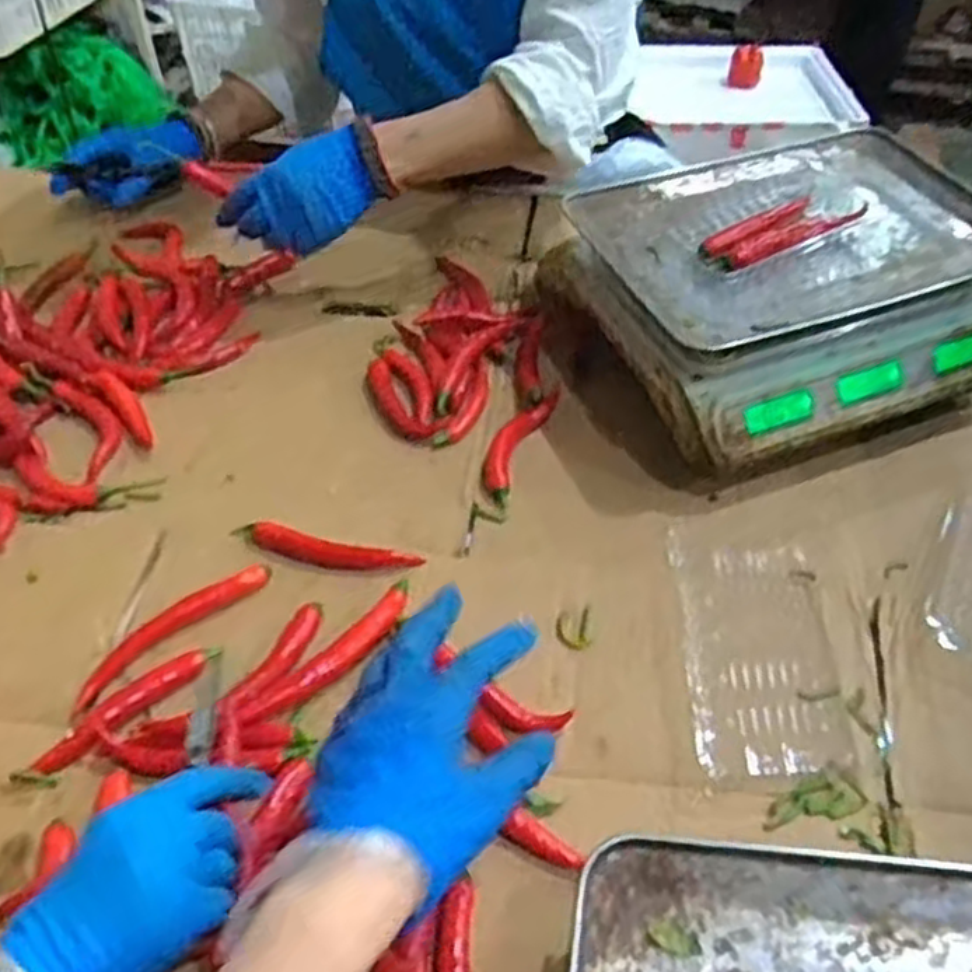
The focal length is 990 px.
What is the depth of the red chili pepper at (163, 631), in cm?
62.8
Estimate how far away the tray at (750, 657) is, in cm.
62.3
